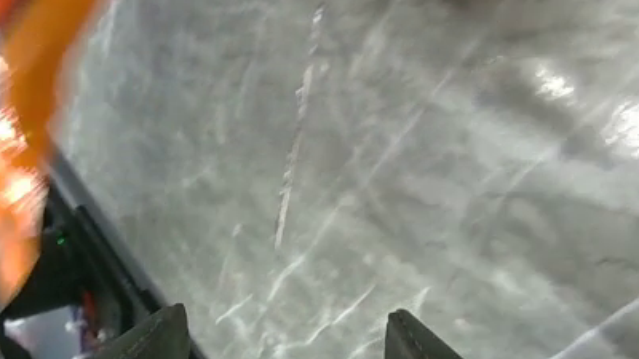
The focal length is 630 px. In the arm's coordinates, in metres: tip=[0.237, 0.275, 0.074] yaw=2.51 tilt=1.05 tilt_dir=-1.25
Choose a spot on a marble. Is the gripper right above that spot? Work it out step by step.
Marble: at (481, 98)
Where the gripper would land: (464, 267)
Gap right in the image ≈ 0.002 m
Gap up in the image ≈ 0.048 m
Image right, in the arm's axes = (cos(yaw), sin(yaw)) = (cos(2.51), sin(2.51)) = (-0.807, 0.590)
Image up, in the arm's axes = (-sin(yaw), cos(yaw)) = (-0.590, -0.807)
Move = gap right · image right + gap up · image up = 0.002 · (-0.807, 0.590) + 0.048 · (-0.590, -0.807) = (-0.030, -0.038) m
Goal = tip + move = (0.237, 0.275) + (-0.030, -0.038) = (0.207, 0.237) m
Length of the move = √((-0.030)² + (-0.038)²) = 0.048 m
Lined up (within 0.02 m)? 0.048 ≥ 0.02, so no
